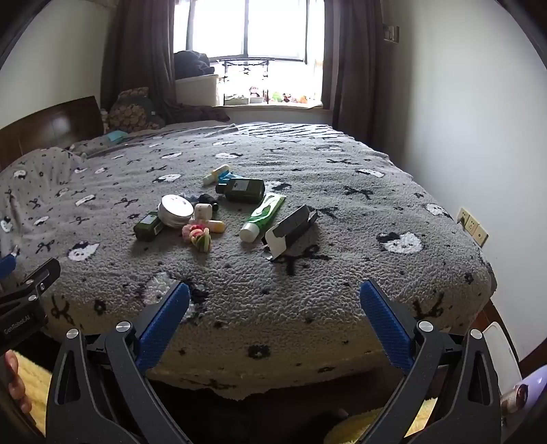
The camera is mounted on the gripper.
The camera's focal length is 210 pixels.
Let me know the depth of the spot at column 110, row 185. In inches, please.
22.1
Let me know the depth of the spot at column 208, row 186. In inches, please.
20.0
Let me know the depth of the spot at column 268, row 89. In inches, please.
77.3
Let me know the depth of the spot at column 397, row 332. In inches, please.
2.7
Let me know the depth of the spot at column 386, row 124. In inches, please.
61.7
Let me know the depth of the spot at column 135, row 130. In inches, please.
54.8
